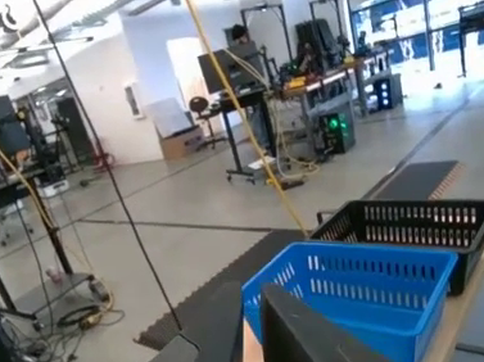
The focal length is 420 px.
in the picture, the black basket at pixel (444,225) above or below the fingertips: above
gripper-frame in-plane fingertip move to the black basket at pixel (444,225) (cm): right 23.1 / down 8.7
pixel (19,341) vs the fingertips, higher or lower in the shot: lower
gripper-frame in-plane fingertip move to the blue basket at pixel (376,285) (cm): right 13.7 / down 12.0
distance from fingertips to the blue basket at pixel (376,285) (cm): 30.0
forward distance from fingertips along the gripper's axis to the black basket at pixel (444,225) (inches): 12.3
